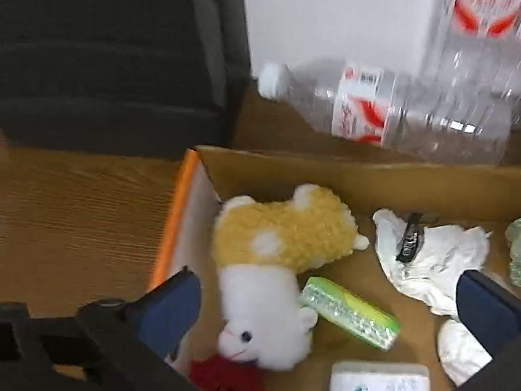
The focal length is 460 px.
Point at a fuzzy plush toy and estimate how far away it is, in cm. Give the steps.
Position in the image: (262, 244)
Opposite edges: (288, 201), (297, 361)
Size in pixels = √((297 − 288)² + (361 − 201)²) = 160 px
Actual size ≈ 10.8 cm
Depth = focal length × actual size / size in pixels = 460 × 10.8 / 160 = 31.1 cm
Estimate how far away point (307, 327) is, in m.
0.275
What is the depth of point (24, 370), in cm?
6.0
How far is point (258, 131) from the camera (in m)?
0.424
